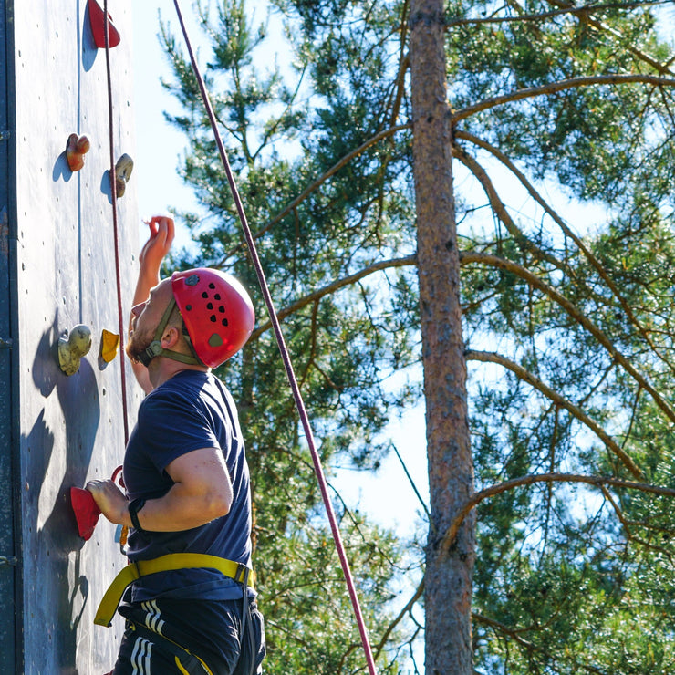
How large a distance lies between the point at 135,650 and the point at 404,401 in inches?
408

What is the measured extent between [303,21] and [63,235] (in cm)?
924

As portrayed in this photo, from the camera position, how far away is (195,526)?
4492 millimetres

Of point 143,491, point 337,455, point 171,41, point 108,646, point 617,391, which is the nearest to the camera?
point 143,491

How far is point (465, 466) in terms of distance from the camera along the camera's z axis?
1024cm

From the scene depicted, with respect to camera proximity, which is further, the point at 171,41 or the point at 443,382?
the point at 171,41

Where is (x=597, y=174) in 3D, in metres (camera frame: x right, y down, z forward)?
(1.68, -1.06, 12.89)

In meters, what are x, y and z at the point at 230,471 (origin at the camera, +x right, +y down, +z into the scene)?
(-0.26, 0.33, 4.86)

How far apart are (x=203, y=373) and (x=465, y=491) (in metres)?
5.20

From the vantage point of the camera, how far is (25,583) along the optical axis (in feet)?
14.5

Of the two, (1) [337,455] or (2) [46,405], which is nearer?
(2) [46,405]

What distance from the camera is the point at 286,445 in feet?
48.5

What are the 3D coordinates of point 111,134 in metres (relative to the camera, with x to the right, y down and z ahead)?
(-0.71, -0.63, 6.21)

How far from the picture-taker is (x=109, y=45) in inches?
263

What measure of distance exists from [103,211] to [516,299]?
22.4 ft

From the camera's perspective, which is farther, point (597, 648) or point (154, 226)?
point (597, 648)

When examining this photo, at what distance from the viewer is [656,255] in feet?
41.1

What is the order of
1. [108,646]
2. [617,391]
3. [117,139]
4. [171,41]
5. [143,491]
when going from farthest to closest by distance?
1. [171,41]
2. [617,391]
3. [117,139]
4. [108,646]
5. [143,491]

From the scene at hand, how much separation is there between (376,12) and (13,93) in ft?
34.0

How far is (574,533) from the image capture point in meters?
11.9

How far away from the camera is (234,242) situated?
51.8 feet

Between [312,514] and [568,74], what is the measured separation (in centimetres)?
527

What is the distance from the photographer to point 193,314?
4.95 metres
